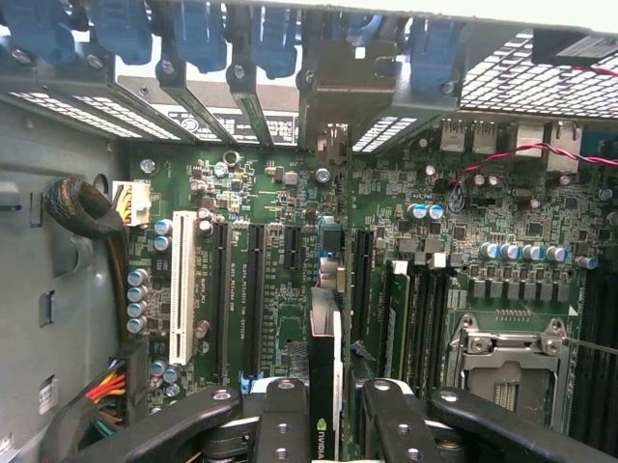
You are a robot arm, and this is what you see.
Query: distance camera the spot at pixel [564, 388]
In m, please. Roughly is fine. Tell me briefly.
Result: Seen from the camera, the spot at pixel [564, 388] lies at a depth of 0.23 m.
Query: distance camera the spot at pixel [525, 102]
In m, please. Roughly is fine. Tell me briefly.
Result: Seen from the camera, the spot at pixel [525, 102] lies at a depth of 0.17 m.
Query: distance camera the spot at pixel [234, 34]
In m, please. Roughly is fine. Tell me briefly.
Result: Seen from the camera, the spot at pixel [234, 34] lies at a depth of 0.10 m.
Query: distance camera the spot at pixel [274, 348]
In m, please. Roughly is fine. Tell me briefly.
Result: Seen from the camera, the spot at pixel [274, 348] lies at a depth of 0.23 m.
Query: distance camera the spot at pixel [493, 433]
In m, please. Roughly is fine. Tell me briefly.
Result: Seen from the camera, the spot at pixel [493, 433] lies at a depth of 0.09 m.
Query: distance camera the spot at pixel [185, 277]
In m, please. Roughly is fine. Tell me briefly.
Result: Seen from the camera, the spot at pixel [185, 277] lies at a depth of 0.21 m.
